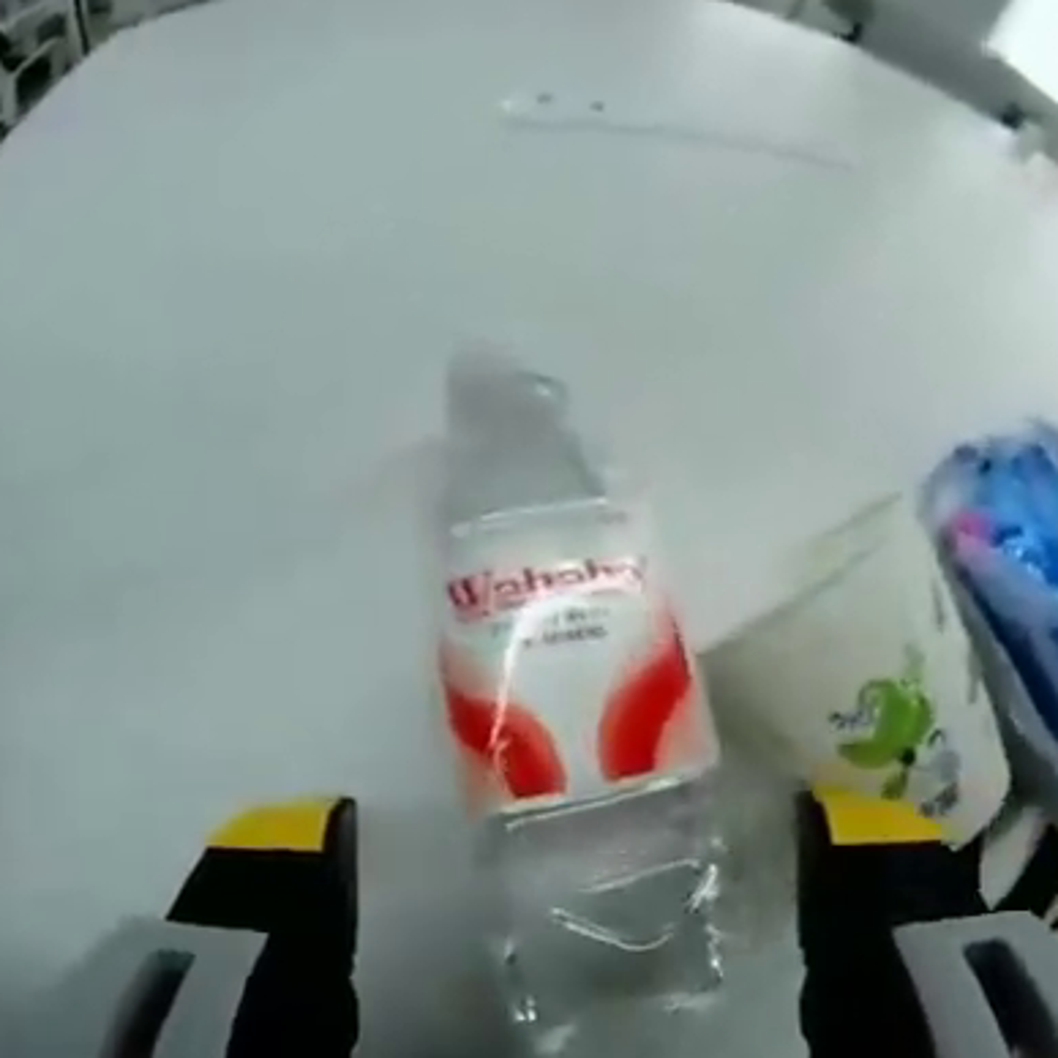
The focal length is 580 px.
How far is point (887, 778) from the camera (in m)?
0.10
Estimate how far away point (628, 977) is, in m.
0.13
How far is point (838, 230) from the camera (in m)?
0.28
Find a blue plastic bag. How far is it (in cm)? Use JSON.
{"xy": [1040, 524], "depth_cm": 16.8}
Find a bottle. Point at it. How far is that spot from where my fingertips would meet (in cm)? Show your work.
Where the fingertips would meet: at (547, 779), depth ≈ 12.4 cm
Bottle: at (573, 702), depth ≈ 9.6 cm
Forward = object depth - fingertip depth = 9.6 - 12.4 = -2.8 cm
Right of the fingertips ≈ 0.5 cm
Down from the fingertips ≈ -2.6 cm
Distance = sqrt(forward^2 + right^2 + down^2) = sqrt((-2.8)^2 + 0.5^2 + (-2.6)^2) = 3.9 cm
